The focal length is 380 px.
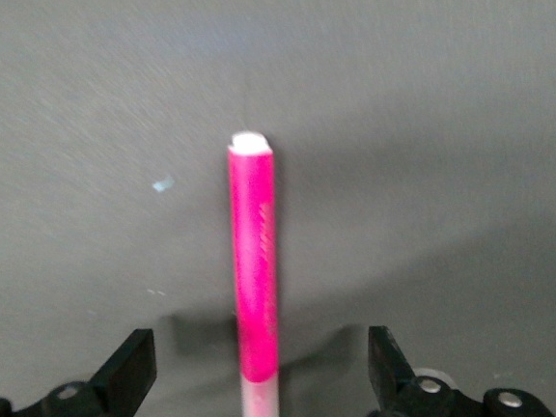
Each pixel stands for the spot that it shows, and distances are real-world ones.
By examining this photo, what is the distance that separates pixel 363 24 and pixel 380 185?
0.199ft

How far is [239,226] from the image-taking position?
14.3 cm

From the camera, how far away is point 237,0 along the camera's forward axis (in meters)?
0.136

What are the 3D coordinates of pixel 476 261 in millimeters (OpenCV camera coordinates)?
(83, 22, 153)

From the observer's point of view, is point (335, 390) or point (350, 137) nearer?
point (350, 137)

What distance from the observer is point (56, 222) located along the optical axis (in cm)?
15.3

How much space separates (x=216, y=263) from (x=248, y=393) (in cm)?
5.9

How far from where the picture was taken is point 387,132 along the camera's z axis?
0.144m

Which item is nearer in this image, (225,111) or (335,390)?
(225,111)

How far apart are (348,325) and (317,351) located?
0.060ft

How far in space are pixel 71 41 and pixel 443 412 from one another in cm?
17.1

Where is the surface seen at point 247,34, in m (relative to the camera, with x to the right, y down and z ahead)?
(-0.011, -0.064, 0.138)

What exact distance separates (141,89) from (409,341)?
151 mm

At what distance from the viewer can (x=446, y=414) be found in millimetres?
94

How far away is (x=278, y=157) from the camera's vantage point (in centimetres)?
14.6

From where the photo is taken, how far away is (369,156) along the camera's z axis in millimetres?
146

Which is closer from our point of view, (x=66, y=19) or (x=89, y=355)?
(x=66, y=19)

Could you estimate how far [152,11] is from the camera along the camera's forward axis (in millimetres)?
137

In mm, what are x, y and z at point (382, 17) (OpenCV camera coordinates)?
(39, -70, 136)

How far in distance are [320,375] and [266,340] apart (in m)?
0.033

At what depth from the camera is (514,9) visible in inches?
5.32
